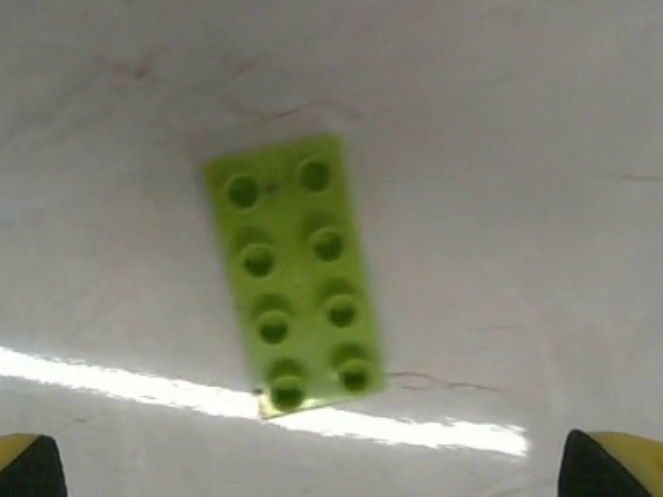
the table at (x=642, y=38) range from camera (inches) = 6.9
point (x=526, y=262) depth (inches) = 7.2
point (x=533, y=26) depth (from camera) (inches) = 6.7
line length point (x=526, y=262) to the table at (x=642, y=38) (inches) = 2.5
distance camera to point (x=289, y=67) (inches) = 6.4
closer: point (x=362, y=456) or point (x=239, y=98) = point (x=239, y=98)
